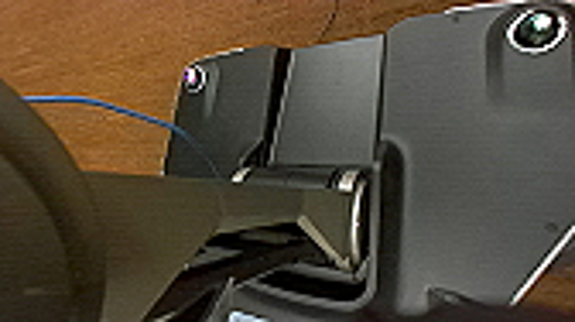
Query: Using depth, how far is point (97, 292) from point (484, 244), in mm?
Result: The segment joining point (97, 292) and point (484, 244) has a length of 390 mm.
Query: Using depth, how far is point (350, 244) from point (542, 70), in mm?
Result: The segment joining point (350, 244) and point (542, 70) has a length of 305 mm.
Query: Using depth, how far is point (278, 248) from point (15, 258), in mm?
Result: The segment joining point (278, 248) and point (15, 258) has a length of 203 mm.
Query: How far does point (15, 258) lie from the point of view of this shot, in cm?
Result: Along the camera's viewing axis, point (15, 258) is 9.1 cm out.
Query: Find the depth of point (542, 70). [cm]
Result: The z-distance from the camera to point (542, 70) is 36.3 cm.
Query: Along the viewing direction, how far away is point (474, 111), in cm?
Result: Along the camera's viewing axis, point (474, 111) is 38.8 cm out.
